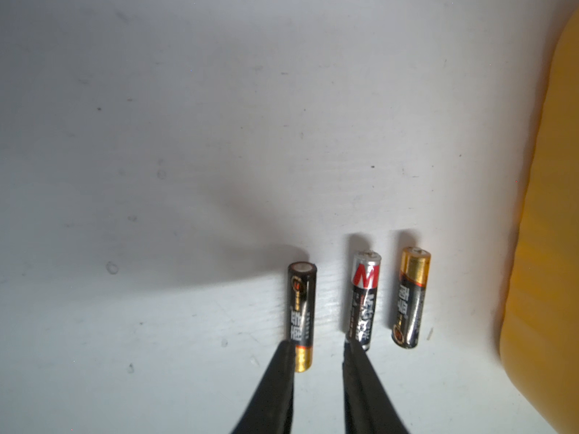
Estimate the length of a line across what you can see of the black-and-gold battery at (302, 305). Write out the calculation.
Actual span ≈ 5.2 cm
Opposite edges: (302, 261), (302, 372)
Apparent span = 372 - 261 = 111 px
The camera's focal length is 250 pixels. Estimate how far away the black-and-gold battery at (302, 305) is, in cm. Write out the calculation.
Depth = focal length · actual span / apparent span = 250 · 5.2 / 111 = 11.7 cm
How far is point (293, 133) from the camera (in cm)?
10.9
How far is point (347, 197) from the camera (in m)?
0.120
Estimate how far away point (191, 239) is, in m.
0.111
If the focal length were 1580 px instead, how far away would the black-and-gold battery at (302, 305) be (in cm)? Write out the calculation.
Depth = focal length · actual span / apparent span = 1580 · 5.2 / 111 = 74.0 cm
